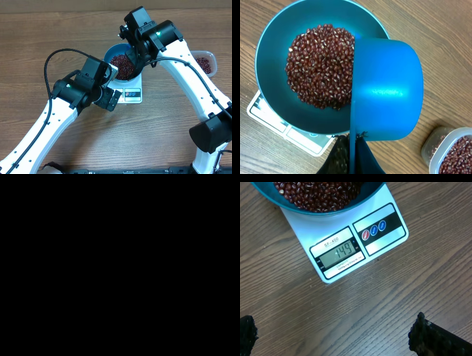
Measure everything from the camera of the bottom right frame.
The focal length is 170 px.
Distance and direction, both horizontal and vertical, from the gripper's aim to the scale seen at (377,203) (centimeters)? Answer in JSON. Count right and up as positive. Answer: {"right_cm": 6.0, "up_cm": 5.0}
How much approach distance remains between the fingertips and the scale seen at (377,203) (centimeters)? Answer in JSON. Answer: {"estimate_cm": 18.7}
